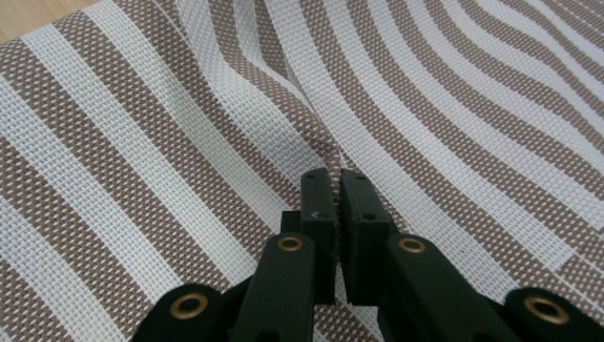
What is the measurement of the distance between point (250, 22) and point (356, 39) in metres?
0.056

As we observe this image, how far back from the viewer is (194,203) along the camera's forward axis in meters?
0.112

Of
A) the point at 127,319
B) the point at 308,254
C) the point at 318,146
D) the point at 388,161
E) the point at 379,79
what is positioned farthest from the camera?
the point at 379,79

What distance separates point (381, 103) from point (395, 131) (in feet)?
0.062

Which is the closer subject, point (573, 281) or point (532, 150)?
point (573, 281)

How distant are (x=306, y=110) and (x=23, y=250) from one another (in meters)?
0.102

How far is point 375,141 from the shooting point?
0.140m

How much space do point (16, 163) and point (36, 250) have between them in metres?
0.032

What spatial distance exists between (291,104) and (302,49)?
50mm

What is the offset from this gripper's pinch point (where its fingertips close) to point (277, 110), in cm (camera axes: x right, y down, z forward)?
(-1.8, -3.0, 0.6)

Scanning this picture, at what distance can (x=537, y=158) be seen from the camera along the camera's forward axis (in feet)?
0.444

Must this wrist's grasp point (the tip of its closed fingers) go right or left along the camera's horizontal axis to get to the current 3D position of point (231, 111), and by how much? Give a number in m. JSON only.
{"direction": "left", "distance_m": 0.039}

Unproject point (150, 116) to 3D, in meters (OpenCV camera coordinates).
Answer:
(-0.061, -0.022, 0.125)

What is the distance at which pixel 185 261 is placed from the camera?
0.314ft

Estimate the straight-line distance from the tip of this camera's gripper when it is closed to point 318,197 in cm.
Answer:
2.7

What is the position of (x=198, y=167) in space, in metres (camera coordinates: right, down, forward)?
(-0.040, -0.001, 0.121)

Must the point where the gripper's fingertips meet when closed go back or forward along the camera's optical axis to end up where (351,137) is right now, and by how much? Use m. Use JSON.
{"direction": "forward", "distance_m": 0.026}

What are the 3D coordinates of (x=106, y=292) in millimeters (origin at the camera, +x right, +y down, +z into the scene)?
(-58, 36, 91)

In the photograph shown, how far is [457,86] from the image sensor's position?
0.165 m

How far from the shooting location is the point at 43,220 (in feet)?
0.316

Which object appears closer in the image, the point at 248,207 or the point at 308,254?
the point at 308,254

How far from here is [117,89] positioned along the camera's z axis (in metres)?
0.125

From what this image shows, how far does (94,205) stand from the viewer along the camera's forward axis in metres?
0.101

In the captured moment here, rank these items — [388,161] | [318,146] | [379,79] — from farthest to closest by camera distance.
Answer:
[379,79] → [388,161] → [318,146]

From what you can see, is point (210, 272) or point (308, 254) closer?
point (308, 254)

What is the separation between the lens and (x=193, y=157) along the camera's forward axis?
4.83 inches

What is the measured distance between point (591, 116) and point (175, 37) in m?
0.202
